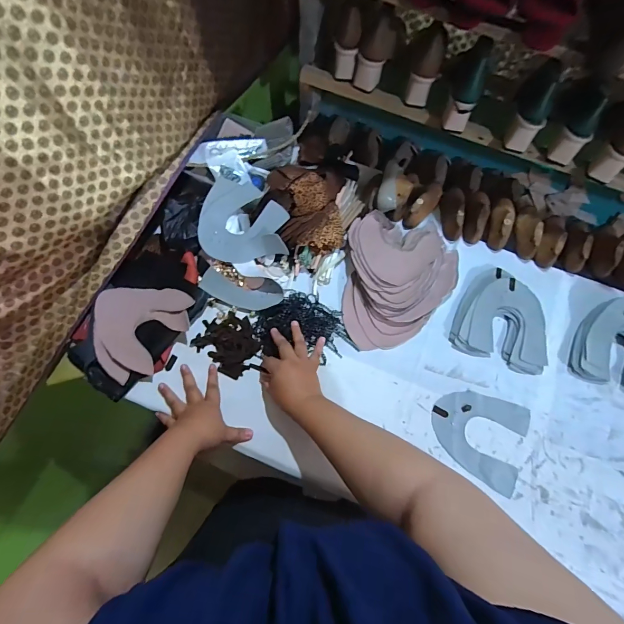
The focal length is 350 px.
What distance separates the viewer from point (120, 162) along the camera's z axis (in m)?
0.620

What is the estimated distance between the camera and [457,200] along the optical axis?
2.499 feet

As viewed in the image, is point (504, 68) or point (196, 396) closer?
point (196, 396)

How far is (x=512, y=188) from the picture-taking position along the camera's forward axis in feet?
2.849

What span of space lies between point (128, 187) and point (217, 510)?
38.49 inches

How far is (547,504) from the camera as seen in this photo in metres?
0.582

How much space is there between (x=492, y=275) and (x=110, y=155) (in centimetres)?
75.1

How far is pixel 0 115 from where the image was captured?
1.424 ft

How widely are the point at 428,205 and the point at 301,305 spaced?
364mm

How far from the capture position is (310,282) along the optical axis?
0.732 meters

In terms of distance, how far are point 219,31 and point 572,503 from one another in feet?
3.611

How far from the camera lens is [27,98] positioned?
0.454 m

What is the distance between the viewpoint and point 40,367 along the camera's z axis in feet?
2.060

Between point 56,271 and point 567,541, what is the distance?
977 millimetres

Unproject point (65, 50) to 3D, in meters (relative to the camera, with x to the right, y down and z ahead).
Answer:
(-0.333, -0.353, 0.476)

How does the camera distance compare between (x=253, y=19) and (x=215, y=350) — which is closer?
(x=215, y=350)

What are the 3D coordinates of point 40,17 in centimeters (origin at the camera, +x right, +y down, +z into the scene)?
(-33.4, -36.2, 43.3)

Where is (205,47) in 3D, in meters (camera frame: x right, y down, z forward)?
(-0.216, -0.533, 0.708)

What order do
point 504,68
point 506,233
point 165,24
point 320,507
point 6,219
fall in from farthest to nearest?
point 320,507, point 504,68, point 506,233, point 165,24, point 6,219

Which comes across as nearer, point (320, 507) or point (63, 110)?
point (63, 110)

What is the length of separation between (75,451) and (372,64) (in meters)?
1.168

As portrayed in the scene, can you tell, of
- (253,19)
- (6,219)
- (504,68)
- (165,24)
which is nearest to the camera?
(6,219)

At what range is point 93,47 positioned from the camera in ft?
1.657
